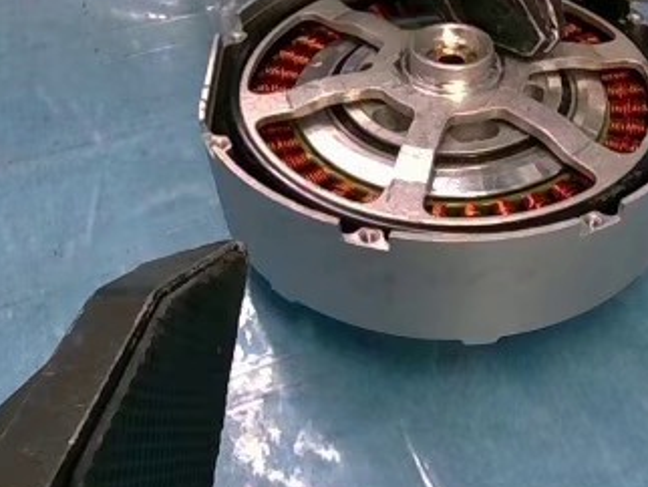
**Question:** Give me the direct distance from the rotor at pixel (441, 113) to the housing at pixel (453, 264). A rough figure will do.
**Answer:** 3 cm

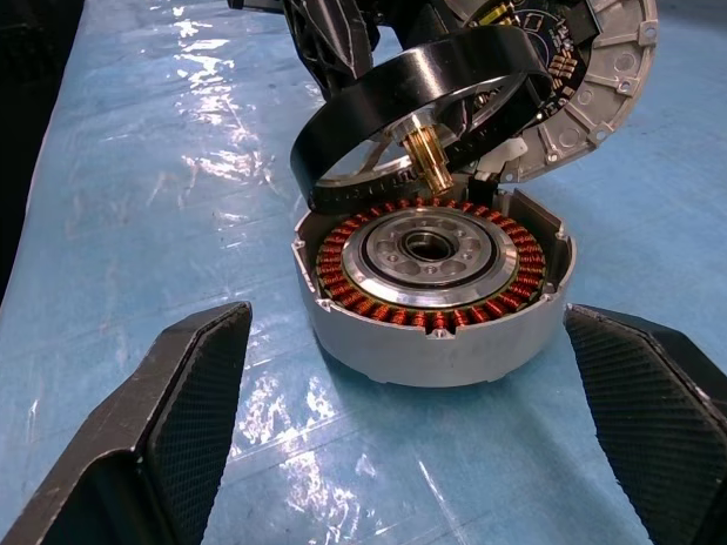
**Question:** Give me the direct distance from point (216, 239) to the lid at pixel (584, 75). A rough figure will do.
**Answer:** 17 cm

